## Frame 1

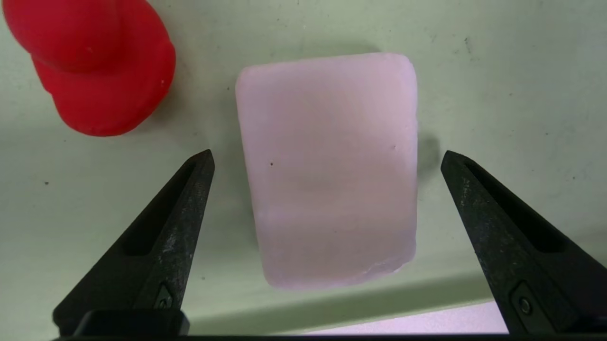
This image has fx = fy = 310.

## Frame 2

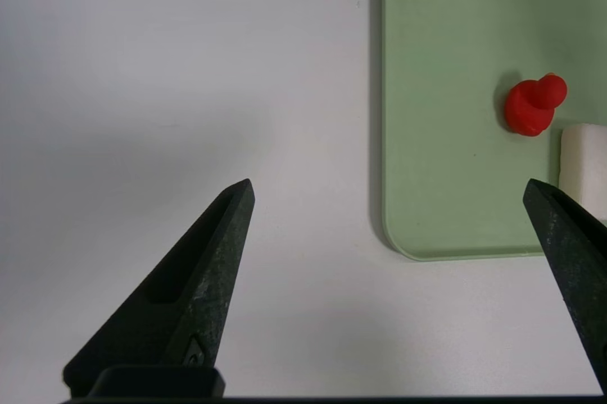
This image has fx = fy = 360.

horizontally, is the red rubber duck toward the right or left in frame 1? left
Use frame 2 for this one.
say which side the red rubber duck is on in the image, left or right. right
